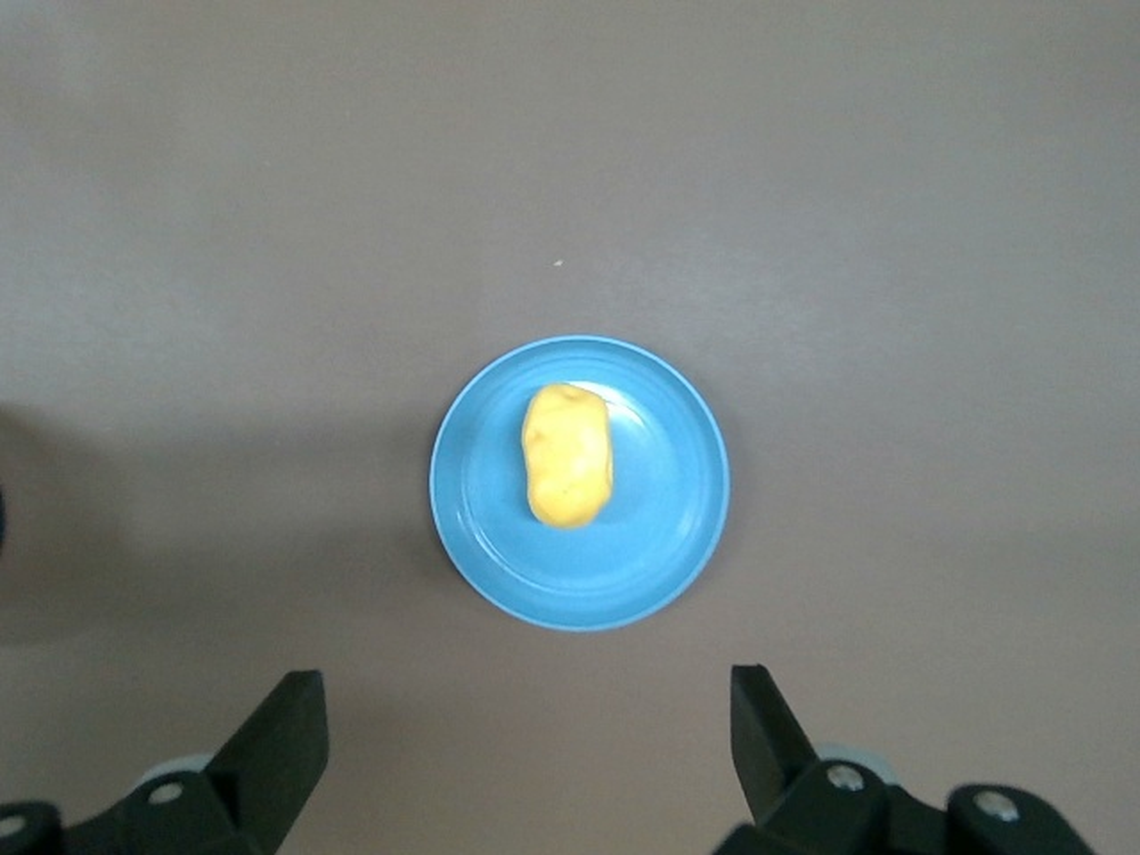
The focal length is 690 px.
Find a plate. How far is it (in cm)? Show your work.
Location: (602, 574)
Endpoints: (430, 482), (729, 482)
Apparent size = 729 - 430 = 299 px
Physical size: about 19.6 cm
Depth = focal length * physical size / apparent size = 690 * 19.6 / 299 = 45.2 cm
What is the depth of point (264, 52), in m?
0.452
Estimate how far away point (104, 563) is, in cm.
48.5
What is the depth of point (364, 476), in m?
0.475
